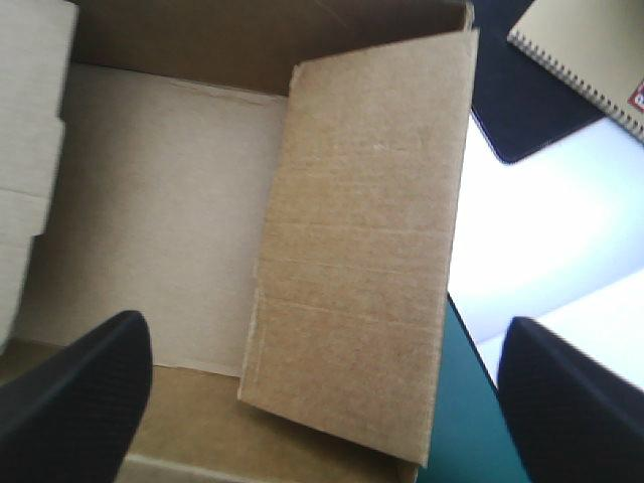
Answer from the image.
> Depth reading at point 66,378 in meters?
0.087 metres
> is the camera less than 0.034 metres away from point 600,464
no
> What's the distance from my viewpoint to the spiral notebook at 594,60 in meters?
0.434 metres
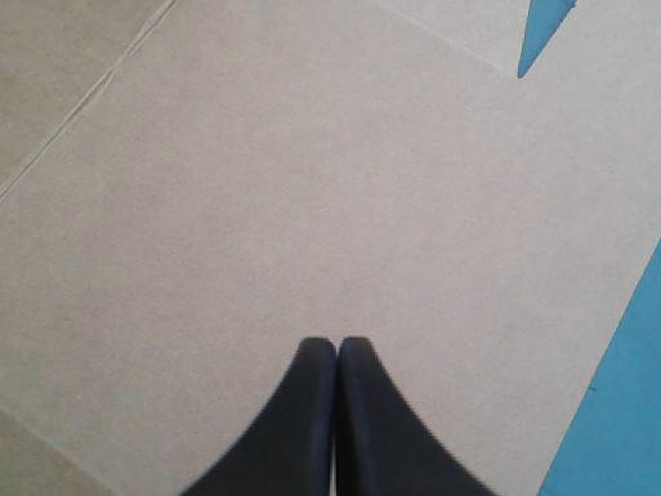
> Depth reading at the flat lid panel at 303,168 in meters?
0.323 metres
> is the camera less than 0.18 metres away from point 313,442
yes
> What's the distance from my viewpoint to point 545,217 in meters?
0.322 metres
